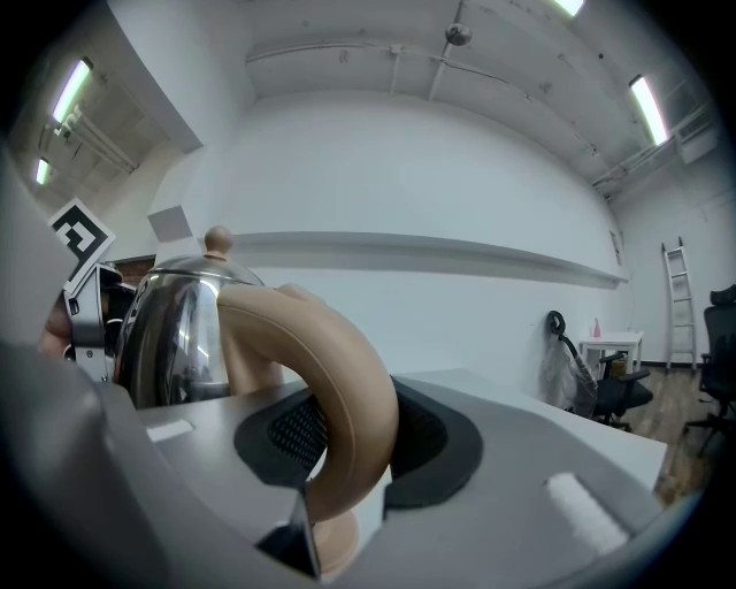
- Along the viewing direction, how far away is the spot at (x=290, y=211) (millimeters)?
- 845 mm
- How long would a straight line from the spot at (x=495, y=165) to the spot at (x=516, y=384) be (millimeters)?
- 1682 mm
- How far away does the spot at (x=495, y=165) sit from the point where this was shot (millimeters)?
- 1001 mm
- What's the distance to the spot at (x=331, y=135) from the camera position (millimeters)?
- 943 mm
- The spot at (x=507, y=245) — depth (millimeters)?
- 894 mm
